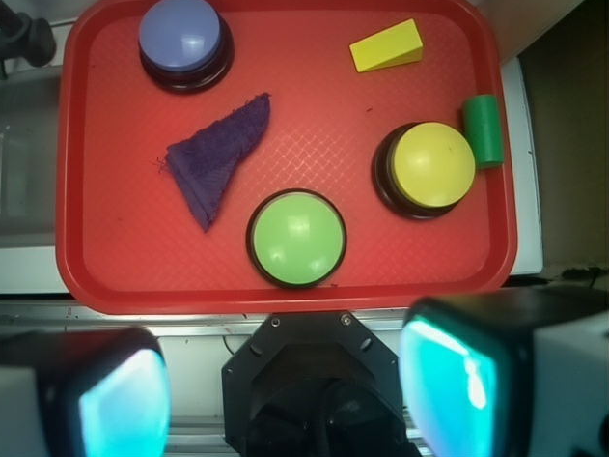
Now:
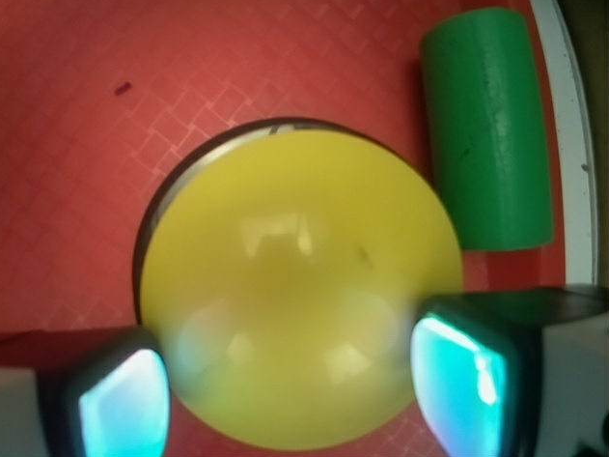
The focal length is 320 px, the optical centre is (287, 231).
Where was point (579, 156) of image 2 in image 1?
[526, 146]
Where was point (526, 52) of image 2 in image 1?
[494, 107]
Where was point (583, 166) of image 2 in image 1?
[529, 151]
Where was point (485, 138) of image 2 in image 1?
[481, 131]
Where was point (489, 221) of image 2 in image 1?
[482, 154]
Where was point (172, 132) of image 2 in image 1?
[382, 126]
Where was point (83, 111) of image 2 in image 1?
[355, 116]
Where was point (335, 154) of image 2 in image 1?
[442, 128]
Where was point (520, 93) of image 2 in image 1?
[491, 118]
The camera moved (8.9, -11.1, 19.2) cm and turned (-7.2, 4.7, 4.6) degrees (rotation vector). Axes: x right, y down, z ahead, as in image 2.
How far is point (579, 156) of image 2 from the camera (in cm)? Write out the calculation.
In image 1: (526, 146)
Lens distortion: too large to triangulate
Estimated depth ~ 12.0 cm
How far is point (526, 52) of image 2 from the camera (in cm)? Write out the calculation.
In image 1: (494, 107)
Lens distortion: too large to triangulate
Estimated depth ~ 7.6 cm
